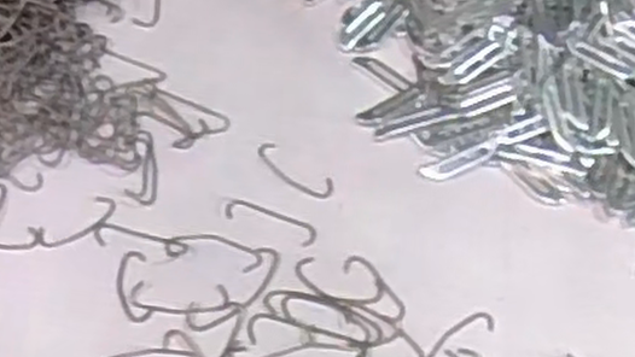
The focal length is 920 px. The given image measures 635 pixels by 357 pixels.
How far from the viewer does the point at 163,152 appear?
42.7 centimetres

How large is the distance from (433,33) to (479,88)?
0.04m

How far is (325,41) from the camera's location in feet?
1.52

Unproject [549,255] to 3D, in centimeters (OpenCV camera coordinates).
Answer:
(10.4, 3.4, 41.2)

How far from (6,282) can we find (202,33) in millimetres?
158

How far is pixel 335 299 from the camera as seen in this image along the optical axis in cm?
39.4

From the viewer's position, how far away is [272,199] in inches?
16.46

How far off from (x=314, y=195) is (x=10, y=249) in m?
0.14

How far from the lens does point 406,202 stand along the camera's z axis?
0.42 metres

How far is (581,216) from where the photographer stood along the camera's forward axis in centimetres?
42.3

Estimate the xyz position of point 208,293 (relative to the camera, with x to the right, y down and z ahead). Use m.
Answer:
(-0.046, 0.049, 0.391)

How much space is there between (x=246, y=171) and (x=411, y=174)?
0.08 m

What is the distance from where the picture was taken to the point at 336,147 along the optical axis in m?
0.43

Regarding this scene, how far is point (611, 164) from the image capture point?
0.43 metres

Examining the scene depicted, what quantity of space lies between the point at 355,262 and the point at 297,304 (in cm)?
3.3

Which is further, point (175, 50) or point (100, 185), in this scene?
point (175, 50)

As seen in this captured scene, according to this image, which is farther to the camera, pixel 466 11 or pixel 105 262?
pixel 466 11

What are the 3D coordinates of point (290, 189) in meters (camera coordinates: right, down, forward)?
(-0.012, 0.005, 0.421)

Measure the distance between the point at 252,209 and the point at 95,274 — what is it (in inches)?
2.92

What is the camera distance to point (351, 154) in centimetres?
43.2

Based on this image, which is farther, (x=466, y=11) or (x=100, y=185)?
(x=466, y=11)
